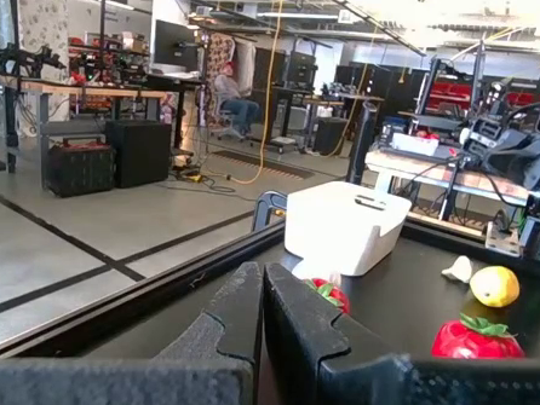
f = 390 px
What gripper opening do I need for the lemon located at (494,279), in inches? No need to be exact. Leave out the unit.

2

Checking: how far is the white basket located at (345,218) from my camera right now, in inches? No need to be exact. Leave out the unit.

21

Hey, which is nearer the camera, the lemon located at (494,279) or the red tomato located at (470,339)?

red tomato

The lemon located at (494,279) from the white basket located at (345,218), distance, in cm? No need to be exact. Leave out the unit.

20

